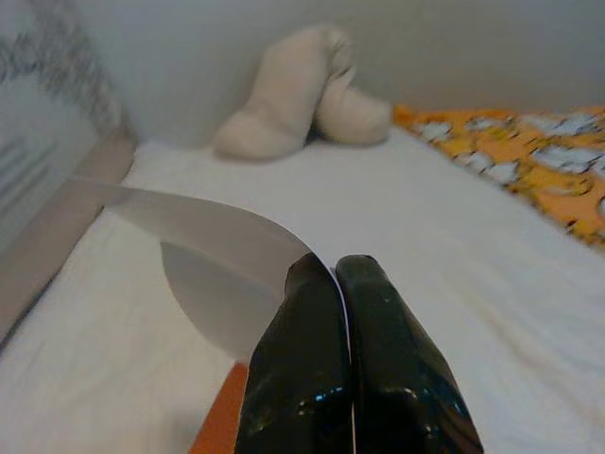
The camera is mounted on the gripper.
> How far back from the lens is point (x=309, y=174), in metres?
0.846 metres.
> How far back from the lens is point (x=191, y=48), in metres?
0.955 metres.
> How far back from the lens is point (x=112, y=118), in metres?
0.902 metres.
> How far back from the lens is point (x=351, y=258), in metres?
0.092 metres.
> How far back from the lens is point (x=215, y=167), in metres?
0.899 metres.
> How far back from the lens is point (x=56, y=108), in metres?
0.686 metres.
